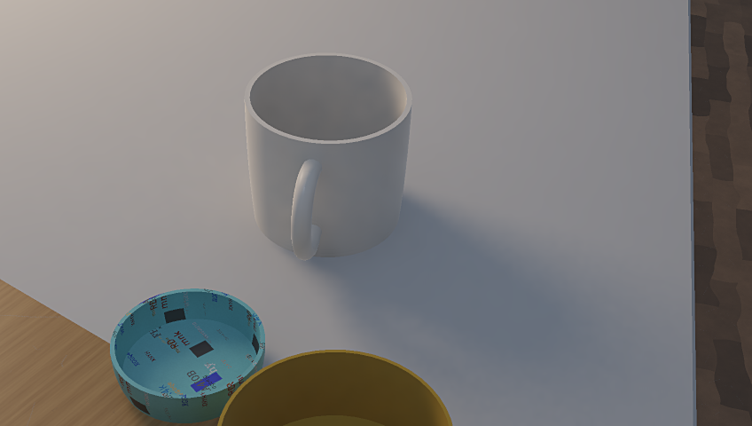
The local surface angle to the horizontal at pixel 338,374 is 90°.
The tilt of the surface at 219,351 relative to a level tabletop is 0°.
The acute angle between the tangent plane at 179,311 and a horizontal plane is 80°.
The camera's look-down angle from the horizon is 39°.
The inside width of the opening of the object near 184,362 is 0.07 m.
